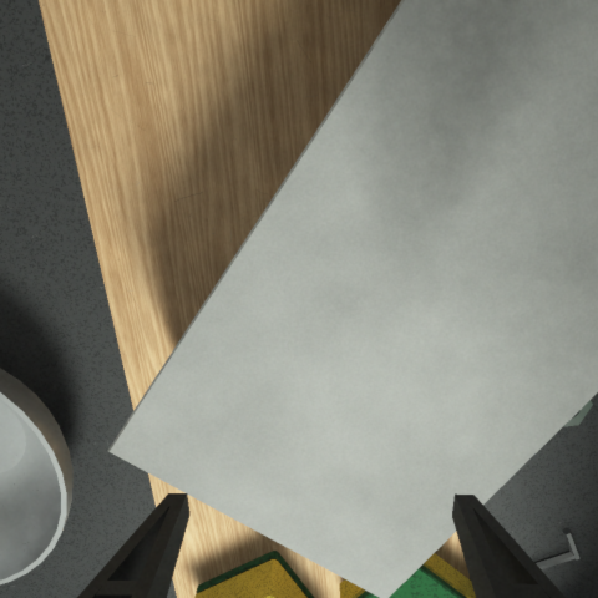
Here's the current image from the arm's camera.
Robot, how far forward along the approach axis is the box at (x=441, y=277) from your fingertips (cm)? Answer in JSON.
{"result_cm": 6.6}
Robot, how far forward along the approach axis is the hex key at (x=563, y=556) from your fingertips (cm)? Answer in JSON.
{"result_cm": 14.7}
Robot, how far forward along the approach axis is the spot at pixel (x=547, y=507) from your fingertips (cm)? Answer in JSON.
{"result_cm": 15.2}
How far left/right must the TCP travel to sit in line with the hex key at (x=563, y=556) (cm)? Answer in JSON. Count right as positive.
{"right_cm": 16.6}
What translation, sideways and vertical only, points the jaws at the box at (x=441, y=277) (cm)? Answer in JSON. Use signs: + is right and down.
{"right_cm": 4.1, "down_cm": -3.4}
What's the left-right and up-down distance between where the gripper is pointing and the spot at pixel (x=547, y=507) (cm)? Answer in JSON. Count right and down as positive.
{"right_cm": 15.0, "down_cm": 15.4}
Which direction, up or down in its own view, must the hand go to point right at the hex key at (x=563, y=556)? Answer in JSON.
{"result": "down"}
